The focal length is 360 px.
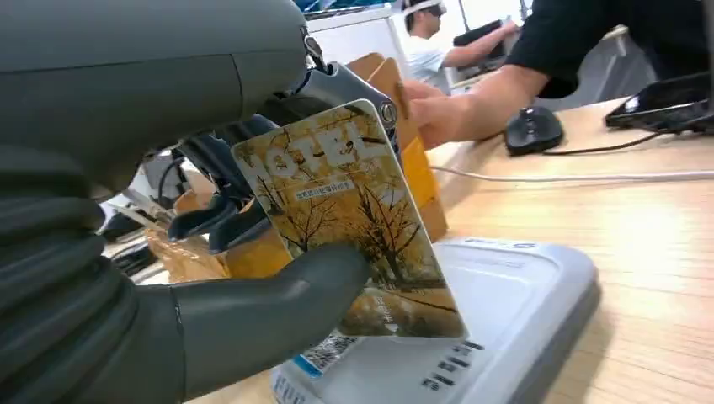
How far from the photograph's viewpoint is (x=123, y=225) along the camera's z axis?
885 mm

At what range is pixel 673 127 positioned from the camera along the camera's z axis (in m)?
0.289

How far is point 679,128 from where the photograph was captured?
0.284 metres
